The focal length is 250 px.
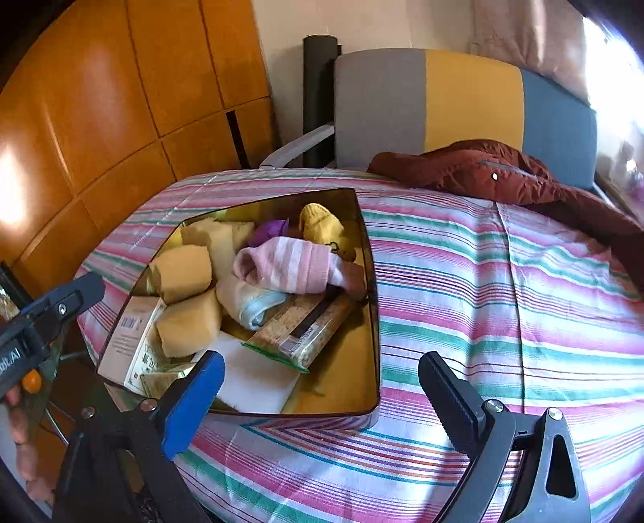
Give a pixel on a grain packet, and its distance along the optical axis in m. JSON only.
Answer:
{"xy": [306, 326], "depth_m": 0.193}

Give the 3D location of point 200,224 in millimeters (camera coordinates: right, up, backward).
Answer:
(-142, 68, -262)

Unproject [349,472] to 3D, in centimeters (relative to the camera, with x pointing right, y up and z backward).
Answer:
(2.0, -13.5, -13.8)

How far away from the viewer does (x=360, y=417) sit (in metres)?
0.125

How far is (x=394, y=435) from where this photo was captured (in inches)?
6.01

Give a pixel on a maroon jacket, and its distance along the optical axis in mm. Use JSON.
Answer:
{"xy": [503, 172], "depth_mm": 305}

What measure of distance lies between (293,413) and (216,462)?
8.2 cm

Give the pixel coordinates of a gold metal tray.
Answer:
(372, 322)

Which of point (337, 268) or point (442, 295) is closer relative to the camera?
point (337, 268)

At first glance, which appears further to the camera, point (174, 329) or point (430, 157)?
point (430, 157)

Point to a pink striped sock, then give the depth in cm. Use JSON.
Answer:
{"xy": [294, 265], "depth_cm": 20.4}

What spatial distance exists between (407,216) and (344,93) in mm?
804

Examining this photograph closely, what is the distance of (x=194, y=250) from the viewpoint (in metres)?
0.215

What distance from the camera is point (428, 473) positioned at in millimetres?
129

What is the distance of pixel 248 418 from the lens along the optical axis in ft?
0.444

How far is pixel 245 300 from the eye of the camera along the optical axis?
0.209 metres

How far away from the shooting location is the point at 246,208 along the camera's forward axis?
1.107 feet

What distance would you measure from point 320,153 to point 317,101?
258mm

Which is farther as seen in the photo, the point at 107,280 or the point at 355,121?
the point at 355,121

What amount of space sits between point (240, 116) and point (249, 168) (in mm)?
293

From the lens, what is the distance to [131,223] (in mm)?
536
